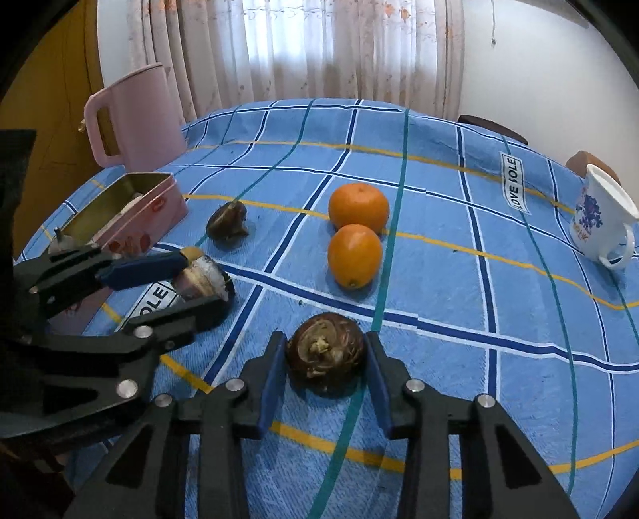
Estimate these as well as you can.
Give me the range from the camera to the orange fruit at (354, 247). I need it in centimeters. 14.1 centimeters
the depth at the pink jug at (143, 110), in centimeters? 27.1 centimeters
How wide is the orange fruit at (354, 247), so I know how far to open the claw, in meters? 0.033 meters
